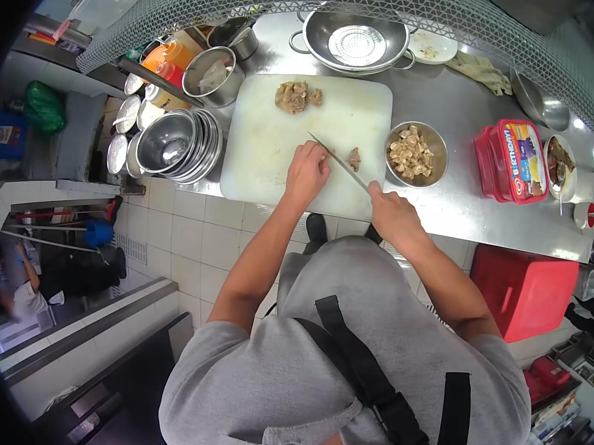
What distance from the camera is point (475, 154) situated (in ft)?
1.482

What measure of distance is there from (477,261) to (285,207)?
1.401 m

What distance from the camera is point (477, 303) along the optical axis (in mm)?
265

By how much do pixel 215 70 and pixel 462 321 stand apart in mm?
822

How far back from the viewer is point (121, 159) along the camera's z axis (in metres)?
0.695

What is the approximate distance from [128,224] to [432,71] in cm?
237.2

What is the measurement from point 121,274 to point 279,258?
7.715ft

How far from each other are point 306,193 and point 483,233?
48.8 centimetres

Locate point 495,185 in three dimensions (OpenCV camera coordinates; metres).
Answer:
(0.468, -0.088, 0.385)

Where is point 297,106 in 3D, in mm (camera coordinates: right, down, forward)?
(-4, -266, 481)

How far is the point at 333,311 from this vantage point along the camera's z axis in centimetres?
23.1

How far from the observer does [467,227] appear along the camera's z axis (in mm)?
472

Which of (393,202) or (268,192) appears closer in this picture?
(393,202)

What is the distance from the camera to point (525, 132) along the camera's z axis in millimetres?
301

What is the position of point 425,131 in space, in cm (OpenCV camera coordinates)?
(30.9, -22.3, 46.1)

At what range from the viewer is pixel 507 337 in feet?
2.277

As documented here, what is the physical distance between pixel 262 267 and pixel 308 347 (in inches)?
8.41

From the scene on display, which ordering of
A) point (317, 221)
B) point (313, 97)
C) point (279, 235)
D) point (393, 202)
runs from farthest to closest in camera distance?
point (317, 221)
point (313, 97)
point (279, 235)
point (393, 202)

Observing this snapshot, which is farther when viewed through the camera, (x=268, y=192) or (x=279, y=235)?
(x=268, y=192)

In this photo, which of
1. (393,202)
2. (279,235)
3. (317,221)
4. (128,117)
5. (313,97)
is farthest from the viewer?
(317,221)

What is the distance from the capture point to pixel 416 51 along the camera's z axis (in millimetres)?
445

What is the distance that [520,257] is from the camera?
2.376ft

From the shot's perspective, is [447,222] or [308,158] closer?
[308,158]
